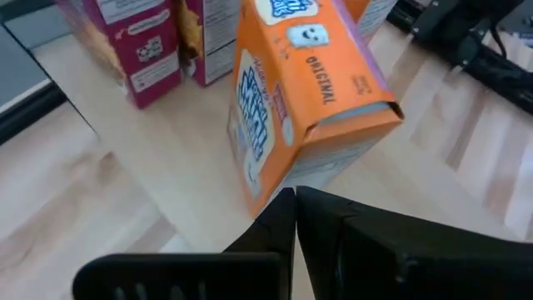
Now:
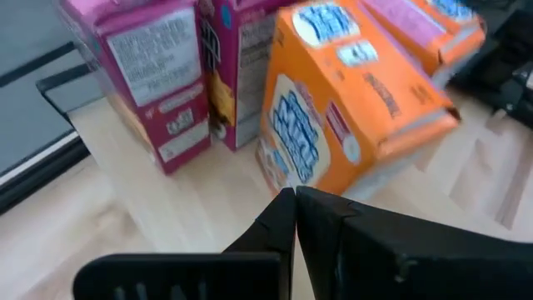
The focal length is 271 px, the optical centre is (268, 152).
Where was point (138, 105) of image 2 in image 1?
[107, 22]
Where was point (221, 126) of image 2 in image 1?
[191, 61]
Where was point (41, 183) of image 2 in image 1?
[9, 134]
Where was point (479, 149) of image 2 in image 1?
[436, 101]
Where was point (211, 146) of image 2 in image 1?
[181, 83]
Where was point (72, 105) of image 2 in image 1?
[37, 41]
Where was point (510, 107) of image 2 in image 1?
[465, 62]
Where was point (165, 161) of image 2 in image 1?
[137, 91]
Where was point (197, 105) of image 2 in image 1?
[166, 34]
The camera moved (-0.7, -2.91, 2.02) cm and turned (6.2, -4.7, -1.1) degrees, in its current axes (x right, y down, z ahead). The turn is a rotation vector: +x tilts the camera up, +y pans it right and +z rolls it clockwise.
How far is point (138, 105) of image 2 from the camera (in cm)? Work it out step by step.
Match in image 1: (107, 22)
Lens distortion: small
With the camera's turn undone = (107, 22) rotated by (-6.2, 4.7, 1.1) degrees = (144, 58)
Shift in y = 58 − 105 = -47 px
Pixels from centre = 58 − 152 = -94 px
Depth = (focal length × move down − pixels from centre × move ahead) / shift = (271 × (-2.91) − (-94) × 2.02) / (-47) = (-788.61 − (-189.88)) / (-47) = -598.73 / (-47) = 12.7 cm
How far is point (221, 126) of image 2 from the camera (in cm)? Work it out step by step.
Match in image 1: (191, 61)
Lens distortion: small
With the camera's turn undone = (191, 61) rotated by (-6.2, 4.7, 1.1) degrees = (218, 93)
Shift in y = 93 − 126 = -33 px
Pixels from centre = 93 − 152 = -59 px
Depth = (focal length × move down − pixels from centre × move ahead) / shift = (271 × (-2.91) − (-59) × 2.02) / (-33) = (-788.61 − (-119.18)) / (-33) = -669.43 / (-33) = 20.3 cm
